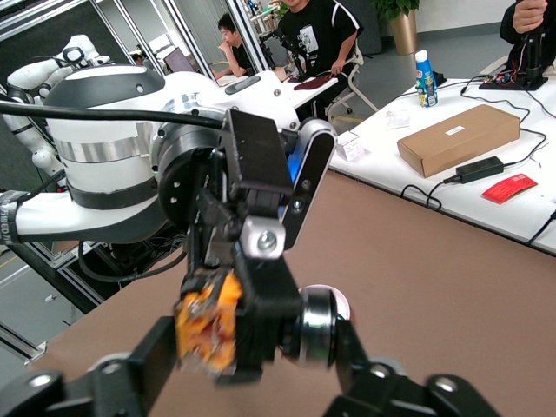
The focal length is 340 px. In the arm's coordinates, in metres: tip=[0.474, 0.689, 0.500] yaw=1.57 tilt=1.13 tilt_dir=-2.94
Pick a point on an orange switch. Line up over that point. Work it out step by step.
Orange switch: pixel (209, 321)
Going straight down, the gripper lands at: (258, 332)
Offset right in the image: about -0.005 m
Offset up in the image: about -0.016 m, ignoring height (the point only appears above the landing spot because of the viewpoint)
Image right, in the arm's axes = (cos(yaw), sin(yaw)) = (cos(1.57), sin(1.57)) = (0.001, 1.000)
Image up, in the arm's axes = (-sin(yaw), cos(yaw)) = (-1.000, 0.001)
Move = offset right * image right + offset up * image up = -0.005 * (0.001, 1.000) + (-0.016) * (-1.000, 0.001) = (0.016, -0.005) m
Target = tip + move = (0.474, 0.689) + (0.016, -0.005) = (0.490, 0.684) m
Length of the move = sqrt(0.016^2 + (-0.005)^2) = 0.017 m
Lined up already (within 0.02 m)? 0.017 < 0.02, so yes
